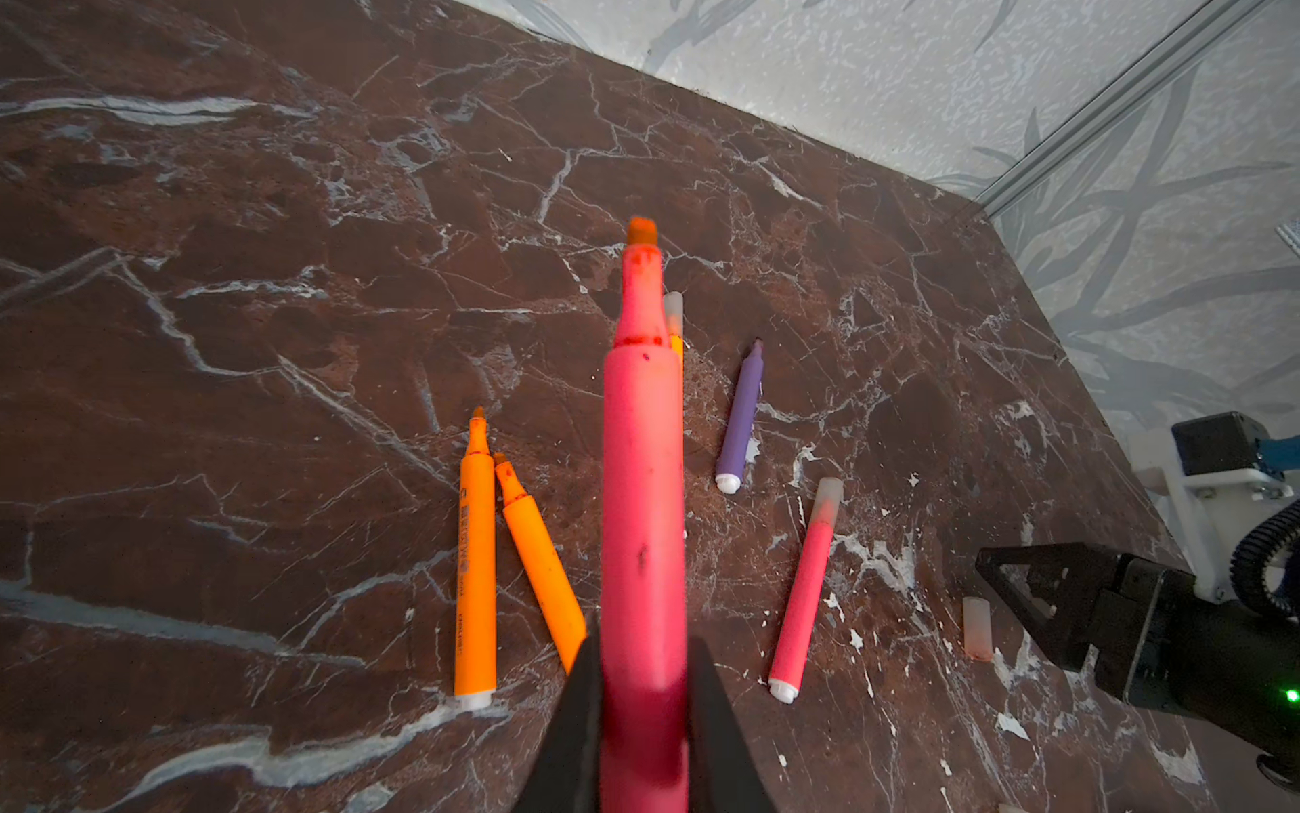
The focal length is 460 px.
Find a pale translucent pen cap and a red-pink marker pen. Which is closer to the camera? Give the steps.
Pale translucent pen cap: at (833, 486), depth ~ 30.6 cm
Red-pink marker pen: at (801, 611), depth ~ 25.6 cm
Depths: 25.6 < 30.6
Closer: red-pink marker pen
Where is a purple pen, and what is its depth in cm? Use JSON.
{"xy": [728, 478], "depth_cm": 27.3}
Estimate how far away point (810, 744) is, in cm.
24.0
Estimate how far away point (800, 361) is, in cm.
36.4
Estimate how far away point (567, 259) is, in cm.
30.7
